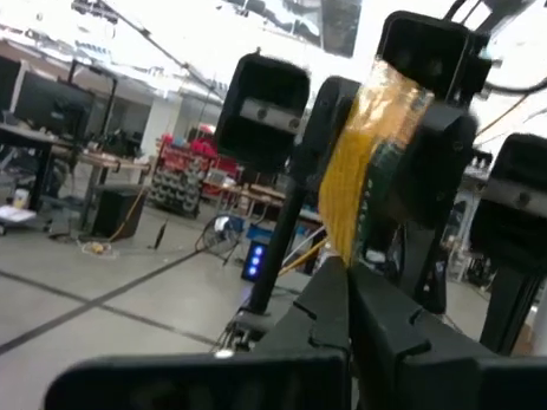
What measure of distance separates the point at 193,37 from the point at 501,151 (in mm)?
5471

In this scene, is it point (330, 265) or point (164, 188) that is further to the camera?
point (164, 188)

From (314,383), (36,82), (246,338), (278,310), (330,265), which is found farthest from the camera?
(36,82)

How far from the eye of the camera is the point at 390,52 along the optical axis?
0.669 feet

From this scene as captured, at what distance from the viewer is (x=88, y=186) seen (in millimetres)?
4405

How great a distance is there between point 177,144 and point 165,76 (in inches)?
35.86

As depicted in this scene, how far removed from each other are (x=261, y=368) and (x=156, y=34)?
18.765 ft

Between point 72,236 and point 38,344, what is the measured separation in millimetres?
2010

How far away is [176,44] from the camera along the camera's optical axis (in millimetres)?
5159

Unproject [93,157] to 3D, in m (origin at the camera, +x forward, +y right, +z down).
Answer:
(4.366, -1.927, -0.511)

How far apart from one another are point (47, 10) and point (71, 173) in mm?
2198

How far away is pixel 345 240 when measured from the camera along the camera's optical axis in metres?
0.103

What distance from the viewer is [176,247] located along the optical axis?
15.874 ft

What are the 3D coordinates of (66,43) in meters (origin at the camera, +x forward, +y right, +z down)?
(5.111, -2.582, -2.039)

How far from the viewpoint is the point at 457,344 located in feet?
0.193

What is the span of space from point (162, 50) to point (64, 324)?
379.7 cm

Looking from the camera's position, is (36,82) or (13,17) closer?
(36,82)

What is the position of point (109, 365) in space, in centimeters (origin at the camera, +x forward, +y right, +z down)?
(3.7, -1.5, 1.5)

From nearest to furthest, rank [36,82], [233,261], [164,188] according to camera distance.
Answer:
[36,82]
[233,261]
[164,188]

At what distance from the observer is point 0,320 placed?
8.160 feet

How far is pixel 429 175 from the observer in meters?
0.166

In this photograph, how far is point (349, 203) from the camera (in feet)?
0.337

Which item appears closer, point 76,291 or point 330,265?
point 330,265
